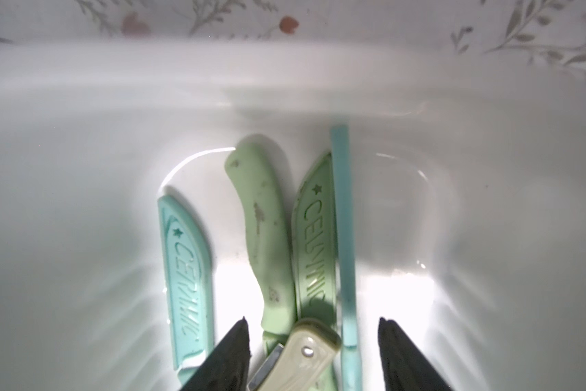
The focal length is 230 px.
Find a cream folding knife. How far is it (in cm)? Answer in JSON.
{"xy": [302, 359], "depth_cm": 10.5}
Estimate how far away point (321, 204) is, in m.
0.10
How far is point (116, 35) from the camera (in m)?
0.09
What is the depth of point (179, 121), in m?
0.09
